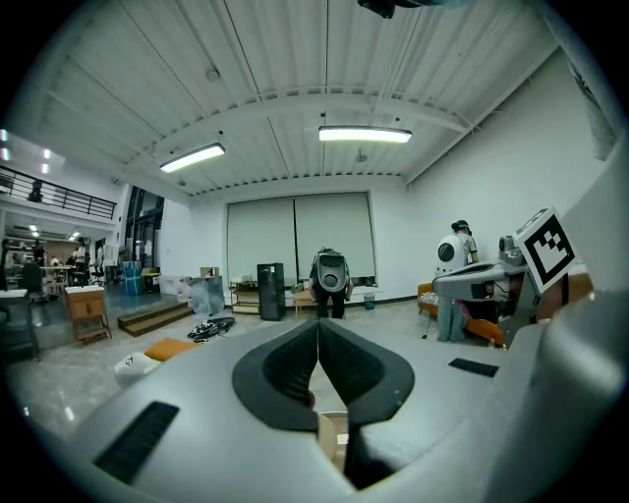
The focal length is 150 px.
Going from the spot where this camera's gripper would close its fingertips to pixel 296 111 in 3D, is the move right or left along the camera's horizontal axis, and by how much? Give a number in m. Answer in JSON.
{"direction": "left", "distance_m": 0.229}

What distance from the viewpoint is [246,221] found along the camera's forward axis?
142.04 inches

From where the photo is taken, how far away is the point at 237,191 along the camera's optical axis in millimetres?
3411

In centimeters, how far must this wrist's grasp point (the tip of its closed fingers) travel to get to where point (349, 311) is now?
311.4

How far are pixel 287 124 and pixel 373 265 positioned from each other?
3.274 meters

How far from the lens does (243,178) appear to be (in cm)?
306.2

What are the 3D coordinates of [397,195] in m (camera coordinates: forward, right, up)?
(3.272, 2.066, 1.293)

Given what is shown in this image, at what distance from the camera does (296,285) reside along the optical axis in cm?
326.1

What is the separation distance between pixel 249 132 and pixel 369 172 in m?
2.684

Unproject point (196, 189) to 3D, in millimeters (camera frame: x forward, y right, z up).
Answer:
(3086, -3038, 1528)

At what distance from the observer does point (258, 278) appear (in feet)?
8.816

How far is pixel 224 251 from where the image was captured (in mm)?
3473

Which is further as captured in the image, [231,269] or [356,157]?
[231,269]

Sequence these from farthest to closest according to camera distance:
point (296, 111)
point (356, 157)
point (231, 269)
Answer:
point (231, 269) > point (356, 157) > point (296, 111)

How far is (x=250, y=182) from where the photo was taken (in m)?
3.288

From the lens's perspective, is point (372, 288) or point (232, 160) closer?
point (232, 160)

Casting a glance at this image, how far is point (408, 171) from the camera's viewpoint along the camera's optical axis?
2988 millimetres

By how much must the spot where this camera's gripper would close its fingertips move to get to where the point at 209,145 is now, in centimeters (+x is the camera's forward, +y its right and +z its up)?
(141.7, -141.9, 144.6)

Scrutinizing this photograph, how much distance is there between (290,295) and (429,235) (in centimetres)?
348.5

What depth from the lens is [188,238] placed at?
343.0cm

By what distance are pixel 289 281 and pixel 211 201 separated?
299.0 cm

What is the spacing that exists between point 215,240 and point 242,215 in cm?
94.0

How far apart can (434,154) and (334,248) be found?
285.1cm

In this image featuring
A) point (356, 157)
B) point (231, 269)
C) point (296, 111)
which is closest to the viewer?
point (296, 111)

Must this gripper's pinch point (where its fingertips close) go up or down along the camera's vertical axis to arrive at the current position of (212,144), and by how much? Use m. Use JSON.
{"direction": "up", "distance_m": 1.452}

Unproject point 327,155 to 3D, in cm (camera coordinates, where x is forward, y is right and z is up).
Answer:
(256.4, 26.6, 177.4)
